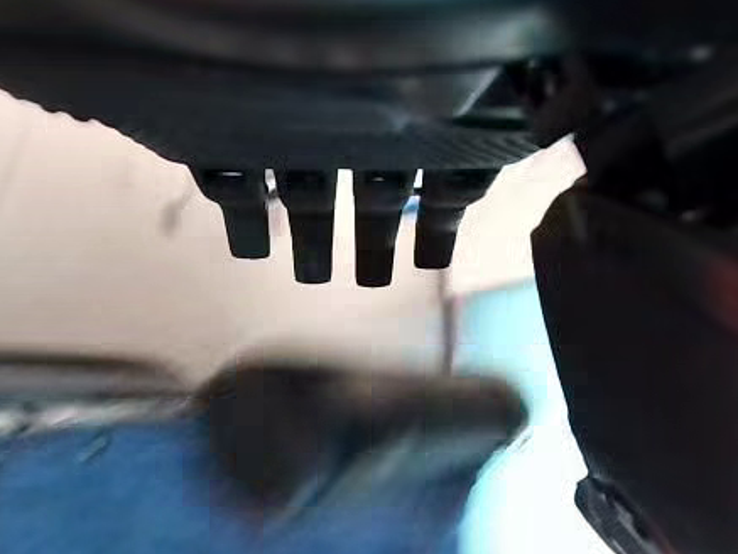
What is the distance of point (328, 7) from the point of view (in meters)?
0.047

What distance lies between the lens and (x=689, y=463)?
0.203ft

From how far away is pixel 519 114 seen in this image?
65 millimetres

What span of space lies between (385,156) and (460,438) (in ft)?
0.277

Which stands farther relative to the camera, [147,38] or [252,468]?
[252,468]

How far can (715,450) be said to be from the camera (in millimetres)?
58

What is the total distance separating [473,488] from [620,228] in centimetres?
16.3

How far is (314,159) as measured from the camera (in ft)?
0.273

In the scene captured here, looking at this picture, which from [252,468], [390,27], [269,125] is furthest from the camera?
[252,468]

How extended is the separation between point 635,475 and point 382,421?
2.71 inches

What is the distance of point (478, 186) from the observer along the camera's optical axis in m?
0.114

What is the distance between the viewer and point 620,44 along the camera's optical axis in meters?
0.049

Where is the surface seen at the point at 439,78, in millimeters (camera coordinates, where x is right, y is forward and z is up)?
(7, 55, 20)

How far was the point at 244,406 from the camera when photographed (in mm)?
119

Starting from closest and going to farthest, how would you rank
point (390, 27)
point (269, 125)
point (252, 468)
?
point (390, 27) < point (269, 125) < point (252, 468)

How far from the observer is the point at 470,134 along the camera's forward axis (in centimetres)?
7.2

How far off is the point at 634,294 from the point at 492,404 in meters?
0.087

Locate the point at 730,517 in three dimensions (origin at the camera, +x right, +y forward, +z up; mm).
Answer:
(43, 60, -29)

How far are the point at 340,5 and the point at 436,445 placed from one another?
0.364 ft

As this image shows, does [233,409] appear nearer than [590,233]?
No

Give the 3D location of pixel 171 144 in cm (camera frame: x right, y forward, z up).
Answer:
(-2.8, 7.5, 1.9)

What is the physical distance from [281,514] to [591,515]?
63 millimetres
